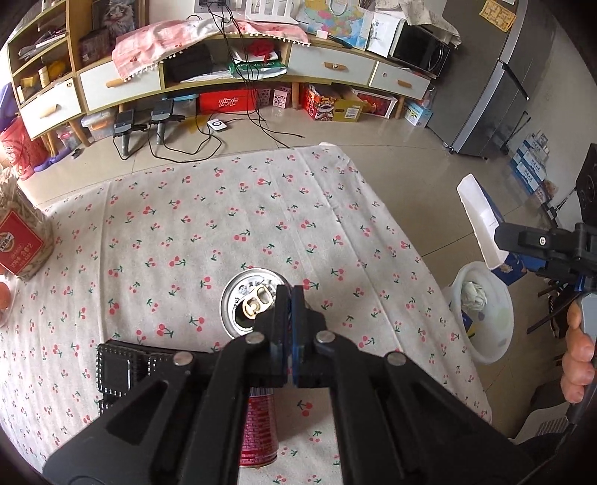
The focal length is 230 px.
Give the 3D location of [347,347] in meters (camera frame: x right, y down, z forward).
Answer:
(0.021, 0.040, 0.073)

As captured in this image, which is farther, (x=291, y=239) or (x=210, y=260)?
(x=291, y=239)

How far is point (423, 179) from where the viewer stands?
3.138 feet

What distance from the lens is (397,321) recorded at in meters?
0.226

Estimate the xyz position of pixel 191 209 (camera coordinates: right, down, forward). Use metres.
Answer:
(-0.120, -0.032, 0.265)

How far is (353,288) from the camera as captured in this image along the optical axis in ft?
0.796

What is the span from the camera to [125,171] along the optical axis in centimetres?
69.7

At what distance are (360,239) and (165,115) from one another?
36.01 inches

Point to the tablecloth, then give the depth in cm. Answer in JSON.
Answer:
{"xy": [224, 224], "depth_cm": 26.1}

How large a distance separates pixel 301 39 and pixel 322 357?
3.568 ft

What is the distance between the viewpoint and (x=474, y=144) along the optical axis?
3.773 feet

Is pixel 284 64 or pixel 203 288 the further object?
pixel 284 64

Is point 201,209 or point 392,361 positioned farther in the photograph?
point 201,209

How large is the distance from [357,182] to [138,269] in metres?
0.330

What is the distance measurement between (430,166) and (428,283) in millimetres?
1080

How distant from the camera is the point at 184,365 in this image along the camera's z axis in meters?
0.061

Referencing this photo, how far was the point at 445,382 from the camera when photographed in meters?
0.185

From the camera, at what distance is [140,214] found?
0.247 meters
